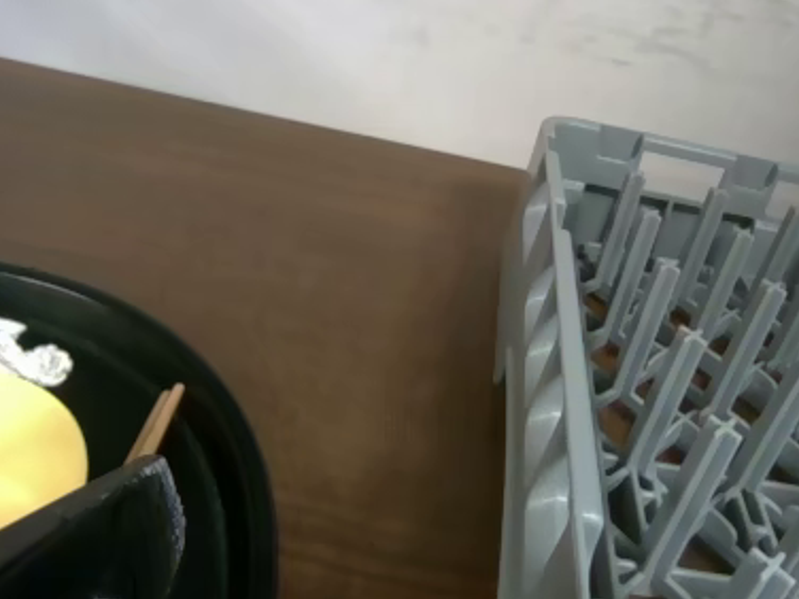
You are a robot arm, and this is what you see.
Q: lateral offset of the chopstick at x=166, y=402 from the end effector's fingertips. [inches]
=> Left: 5.8 in.
Would the hand remain short of the chopstick at x=166, y=402 following a 20 in forward move along its axis?
=> No.
